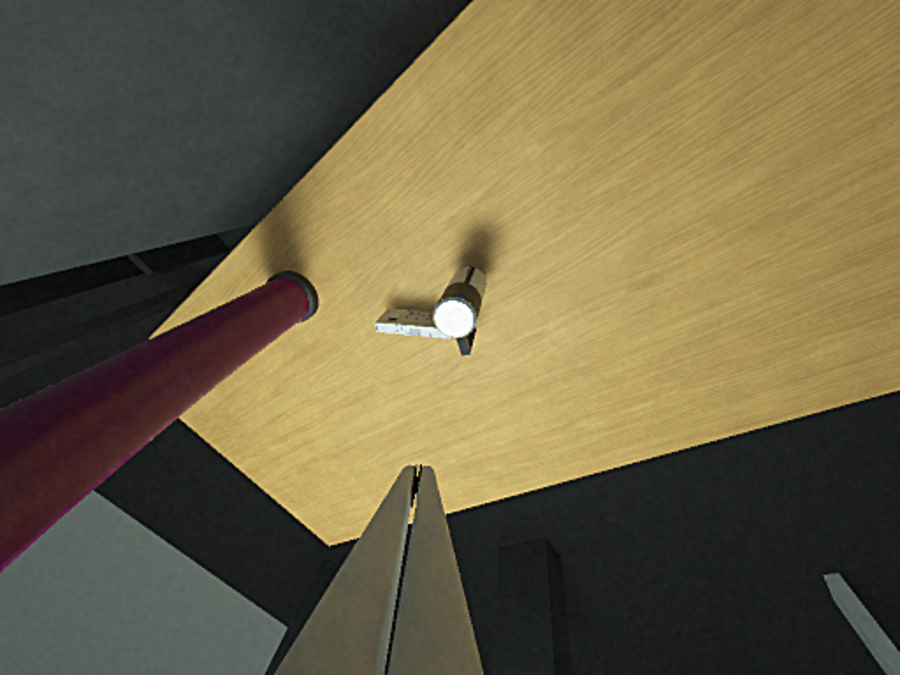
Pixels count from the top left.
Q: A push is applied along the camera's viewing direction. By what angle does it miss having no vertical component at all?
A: ~60°
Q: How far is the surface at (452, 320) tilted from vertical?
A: ~90°
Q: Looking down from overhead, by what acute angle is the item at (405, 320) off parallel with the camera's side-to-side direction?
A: ~0°
